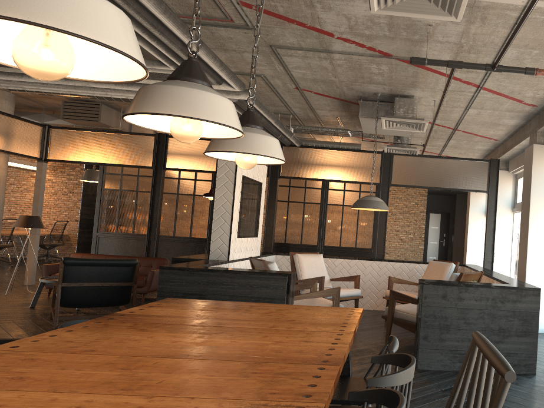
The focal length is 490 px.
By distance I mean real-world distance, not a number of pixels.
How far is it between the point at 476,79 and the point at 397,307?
2754mm

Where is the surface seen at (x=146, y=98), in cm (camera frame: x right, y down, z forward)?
(-35, -32, 167)

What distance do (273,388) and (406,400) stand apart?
75 cm

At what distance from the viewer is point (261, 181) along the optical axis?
7180 mm

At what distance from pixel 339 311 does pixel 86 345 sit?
130 centimetres

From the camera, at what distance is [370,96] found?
6632 millimetres

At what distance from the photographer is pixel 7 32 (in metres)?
1.26

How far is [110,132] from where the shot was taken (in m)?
9.81

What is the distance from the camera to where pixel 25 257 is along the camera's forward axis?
50.6ft

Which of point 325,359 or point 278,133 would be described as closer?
point 325,359

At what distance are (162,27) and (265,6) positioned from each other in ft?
2.69

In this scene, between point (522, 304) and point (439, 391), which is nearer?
point (439, 391)

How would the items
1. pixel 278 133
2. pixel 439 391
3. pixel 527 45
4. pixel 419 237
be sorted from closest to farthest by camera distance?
1. pixel 439 391
2. pixel 527 45
3. pixel 278 133
4. pixel 419 237

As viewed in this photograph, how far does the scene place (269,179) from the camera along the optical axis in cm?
915

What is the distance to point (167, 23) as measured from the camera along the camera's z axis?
13.4 feet

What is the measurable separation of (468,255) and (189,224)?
6.44m

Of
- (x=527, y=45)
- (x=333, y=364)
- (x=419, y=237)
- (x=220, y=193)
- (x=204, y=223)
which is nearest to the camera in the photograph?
(x=333, y=364)

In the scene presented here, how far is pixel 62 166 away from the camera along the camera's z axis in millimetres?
15365

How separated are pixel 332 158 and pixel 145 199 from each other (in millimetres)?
3913

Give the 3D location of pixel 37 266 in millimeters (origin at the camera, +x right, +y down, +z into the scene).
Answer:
(-5050, 1440, 13339)

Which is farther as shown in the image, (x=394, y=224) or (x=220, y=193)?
(x=394, y=224)

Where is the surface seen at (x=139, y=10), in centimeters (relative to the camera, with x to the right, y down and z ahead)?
(-89, -138, 401)

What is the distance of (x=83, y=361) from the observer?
1789 millimetres
